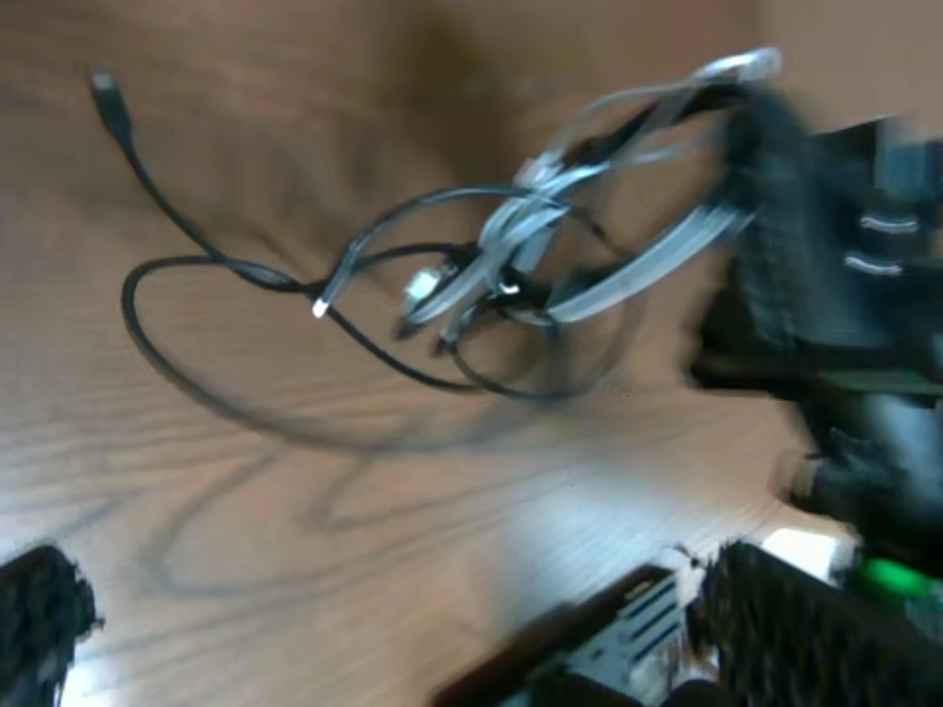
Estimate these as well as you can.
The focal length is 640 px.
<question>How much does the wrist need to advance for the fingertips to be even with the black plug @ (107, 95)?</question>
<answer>25.3 cm from the fingertips.</answer>
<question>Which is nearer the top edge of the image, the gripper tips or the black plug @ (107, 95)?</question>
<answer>The black plug @ (107, 95) is nearer the top of the image than the gripper tips.</answer>
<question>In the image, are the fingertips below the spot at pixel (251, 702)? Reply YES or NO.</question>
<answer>NO.</answer>
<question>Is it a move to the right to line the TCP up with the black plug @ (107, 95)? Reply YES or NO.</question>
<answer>NO</answer>
